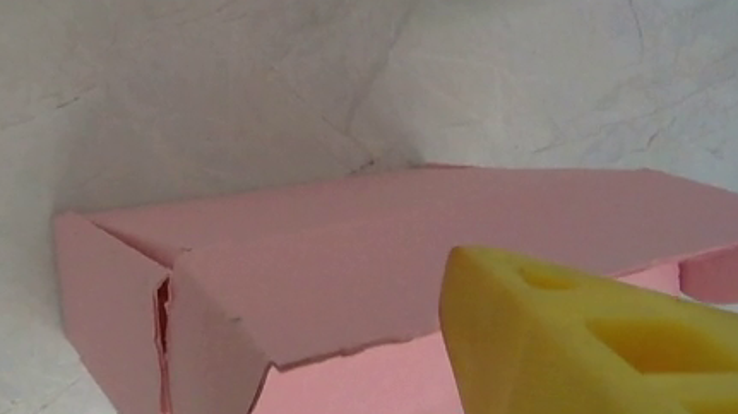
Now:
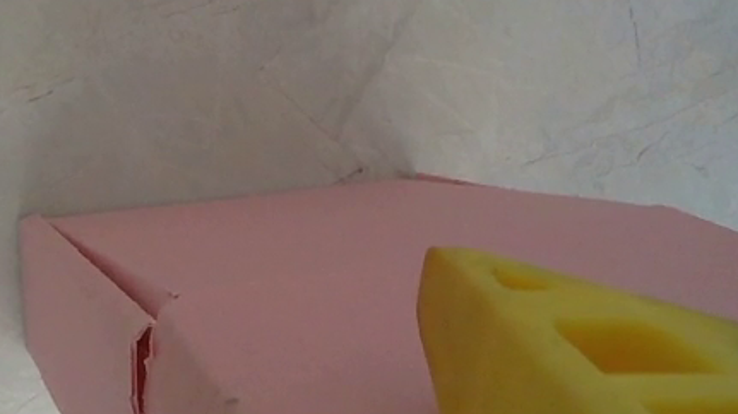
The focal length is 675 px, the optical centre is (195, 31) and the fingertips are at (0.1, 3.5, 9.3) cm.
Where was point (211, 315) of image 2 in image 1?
[220, 265]
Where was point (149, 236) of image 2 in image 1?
[171, 220]
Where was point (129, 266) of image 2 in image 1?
[150, 237]
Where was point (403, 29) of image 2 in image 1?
[404, 28]
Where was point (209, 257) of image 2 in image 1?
[224, 230]
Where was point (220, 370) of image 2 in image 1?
[227, 298]
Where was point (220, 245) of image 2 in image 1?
[234, 223]
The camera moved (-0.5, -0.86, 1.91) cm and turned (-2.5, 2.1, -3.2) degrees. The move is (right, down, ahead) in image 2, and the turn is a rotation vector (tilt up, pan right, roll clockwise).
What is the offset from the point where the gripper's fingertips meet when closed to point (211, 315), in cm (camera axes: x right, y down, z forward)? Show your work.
Match in image 1: (220, 265)
Lens distortion: small
Without the rotation = (220, 265) rotated by (2.5, -2.1, 3.2) degrees = (183, 233)
Parallax in y = 233 - 315 = -82 px
Pixels from centre = 233 - 31 = 202 px
Depth = (focal length * move down - pixels from centre * move ahead) / parallax = (675 * (-0.86) - 202 * 1.91) / (-82) = (-580.5 - 385.82) / (-82) = -966.32 / (-82) = 11.8 cm
Right of the camera = (x - centre x) * depth / focal length = (211 - 195) * 11.8 / 675 = 0.3 cm
Down from the camera = (y - centre y) * depth / focal length = (315 - 31) * 11.8 / 675 = 5.0 cm
Offset = (right, down, depth) - fingertips = (0.3, 5.0, 11.8) - (0.1, 3.5, 9.3) = (0.2, 1.5, 2.5) cm
Between the fingers? no
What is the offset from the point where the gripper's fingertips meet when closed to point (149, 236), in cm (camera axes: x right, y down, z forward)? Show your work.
Match in image 1: (171, 220)
Lens distortion: small
Without the rotation = (171, 220) rotated by (2.5, -2.1, 3.2) degrees = (137, 187)
Parallax in y = 187 - 236 = -49 px
Pixels from centre = 187 - 31 = 156 px
Depth = (focal length * move down - pixels from centre * move ahead) / parallax = (675 * (-0.86) - 156 * 1.91) / (-49) = (-580.5 - 297.96) / (-49) = -878.46 / (-49) = 17.9 cm
Right of the camera = (x - centre x) * depth / focal length = (149 - 195) * 17.9 / 675 = -1.2 cm
Down from the camera = (y - centre y) * depth / focal length = (236 - 31) * 17.9 / 675 = 5.4 cm
Offset = (right, down, depth) - fingertips = (-1.2, 5.4, 17.9) - (0.1, 3.5, 9.3) = (-1.3, 1.9, 8.6) cm
Between the fingers? no
